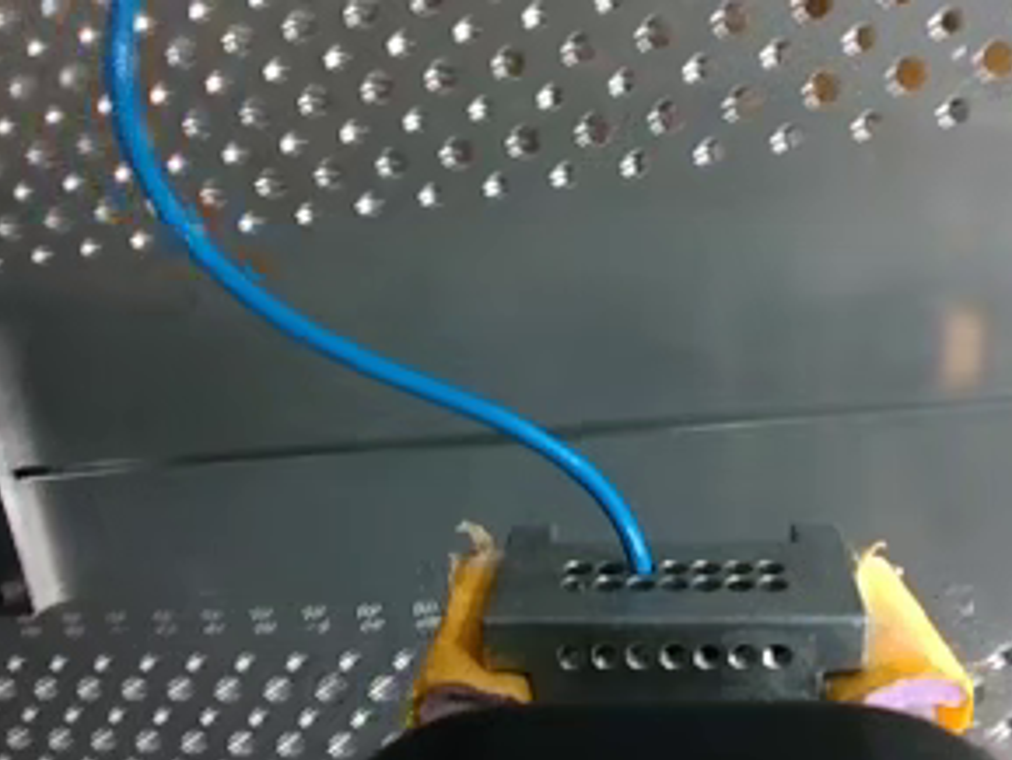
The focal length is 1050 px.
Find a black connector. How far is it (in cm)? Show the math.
Pixel: (681, 632)
Edges: (488, 612), (863, 612)
Apparent size = 863 - 488 = 375 px
Physical size ~ 4.0 cm
Depth = focal length * physical size / apparent size = 1050 * 4.0 / 375 = 11.2 cm
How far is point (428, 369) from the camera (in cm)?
30.6
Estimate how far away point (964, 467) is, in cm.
27.0
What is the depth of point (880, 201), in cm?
25.9
